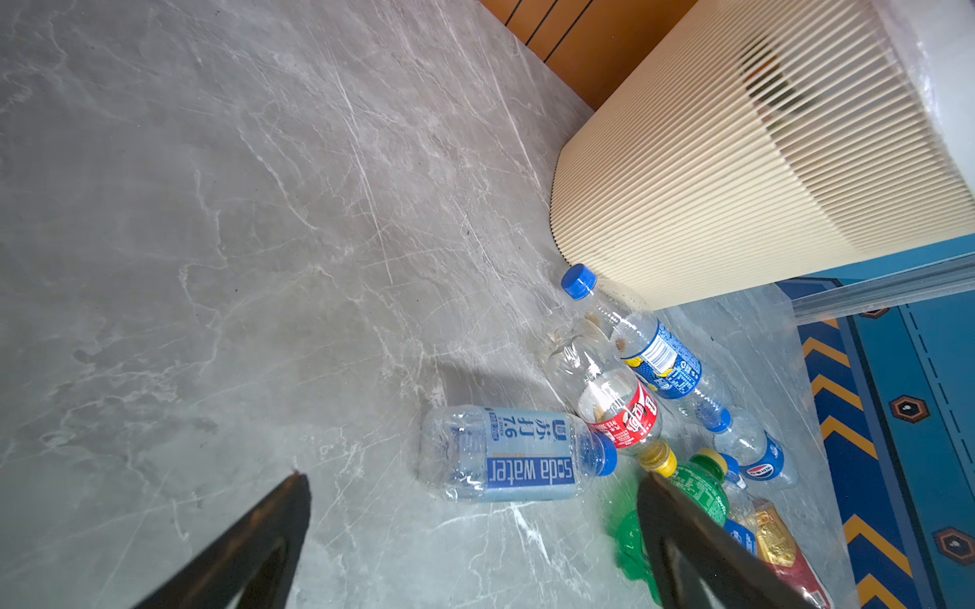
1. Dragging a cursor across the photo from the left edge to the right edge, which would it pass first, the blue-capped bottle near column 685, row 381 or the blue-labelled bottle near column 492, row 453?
the blue-labelled bottle
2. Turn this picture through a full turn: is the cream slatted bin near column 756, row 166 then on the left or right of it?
right
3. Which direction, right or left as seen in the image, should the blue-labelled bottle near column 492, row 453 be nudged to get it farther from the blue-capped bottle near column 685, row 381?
left
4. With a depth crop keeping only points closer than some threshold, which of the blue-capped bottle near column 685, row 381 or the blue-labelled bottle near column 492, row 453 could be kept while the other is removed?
the blue-labelled bottle
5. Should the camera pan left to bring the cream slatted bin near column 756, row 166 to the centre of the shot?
no
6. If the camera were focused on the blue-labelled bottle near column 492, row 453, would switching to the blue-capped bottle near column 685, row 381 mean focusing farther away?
yes
